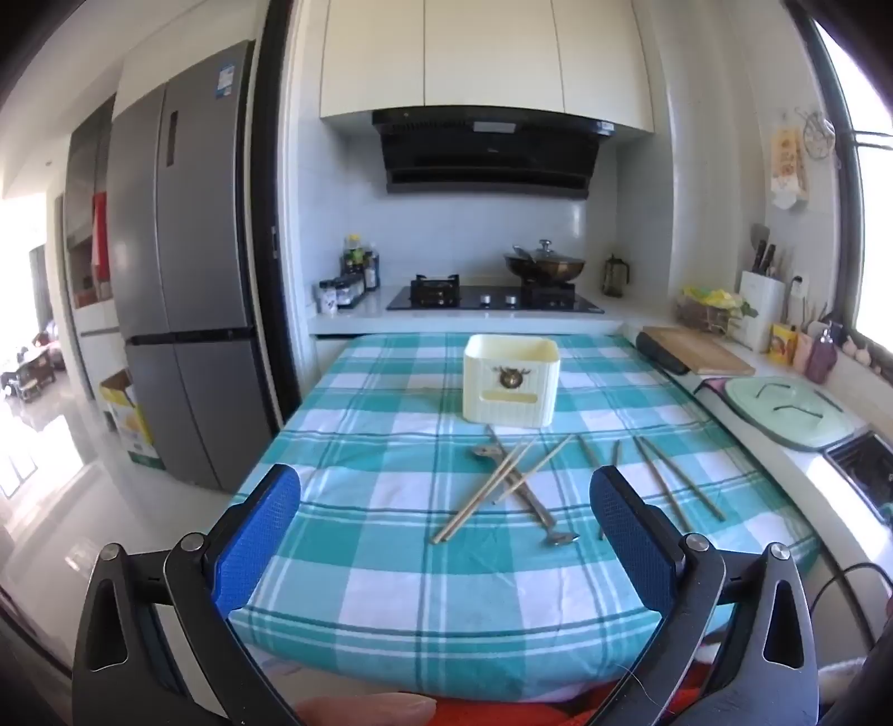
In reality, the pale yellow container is 15.8 cm wide.
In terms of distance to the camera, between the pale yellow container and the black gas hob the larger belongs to the black gas hob.
